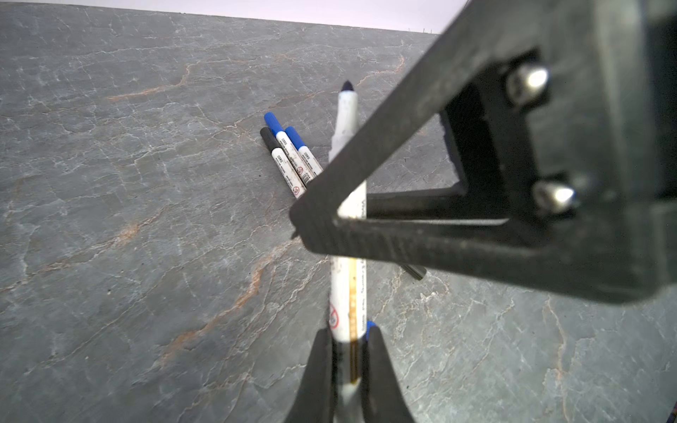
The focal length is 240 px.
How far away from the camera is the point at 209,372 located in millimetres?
170

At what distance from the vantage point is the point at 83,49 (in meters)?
0.292

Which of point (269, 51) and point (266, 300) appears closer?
point (266, 300)

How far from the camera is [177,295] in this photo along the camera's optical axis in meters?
0.189

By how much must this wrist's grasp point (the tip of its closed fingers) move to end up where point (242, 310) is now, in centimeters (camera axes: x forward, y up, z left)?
(10.0, -2.7, 8.2)

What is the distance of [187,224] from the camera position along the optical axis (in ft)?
0.717

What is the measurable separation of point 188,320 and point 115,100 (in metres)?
0.250

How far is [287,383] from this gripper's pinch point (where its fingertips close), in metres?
0.118

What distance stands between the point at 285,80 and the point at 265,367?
347mm

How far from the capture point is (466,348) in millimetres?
224

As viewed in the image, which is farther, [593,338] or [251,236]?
[593,338]

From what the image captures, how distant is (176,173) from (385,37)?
0.502 m

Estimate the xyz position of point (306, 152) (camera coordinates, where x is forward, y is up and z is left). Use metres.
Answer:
(0.280, 0.061, 0.043)

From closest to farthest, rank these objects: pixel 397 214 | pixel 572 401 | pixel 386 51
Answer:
pixel 397 214 < pixel 572 401 < pixel 386 51

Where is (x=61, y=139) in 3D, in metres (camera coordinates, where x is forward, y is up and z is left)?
(0.229, 0.062, 0.271)

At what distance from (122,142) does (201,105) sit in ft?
0.297

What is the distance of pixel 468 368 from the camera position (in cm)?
21.5

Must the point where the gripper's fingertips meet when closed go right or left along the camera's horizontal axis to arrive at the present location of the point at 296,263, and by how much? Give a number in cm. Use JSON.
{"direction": "left", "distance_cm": 4.3}

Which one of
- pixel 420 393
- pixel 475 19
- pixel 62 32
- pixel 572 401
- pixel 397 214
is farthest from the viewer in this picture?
pixel 62 32

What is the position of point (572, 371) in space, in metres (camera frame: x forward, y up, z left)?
(0.239, -0.154, -0.230)

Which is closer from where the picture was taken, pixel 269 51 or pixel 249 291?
pixel 249 291

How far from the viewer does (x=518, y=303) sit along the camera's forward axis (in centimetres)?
26.3

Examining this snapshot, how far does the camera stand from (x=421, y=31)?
24.02 inches

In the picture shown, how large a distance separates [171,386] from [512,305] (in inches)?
12.52

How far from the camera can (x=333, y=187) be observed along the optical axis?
0.220ft

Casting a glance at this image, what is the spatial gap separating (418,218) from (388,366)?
0.053 m

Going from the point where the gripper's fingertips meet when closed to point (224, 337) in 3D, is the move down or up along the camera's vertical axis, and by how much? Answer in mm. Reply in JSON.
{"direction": "down", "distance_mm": 42}
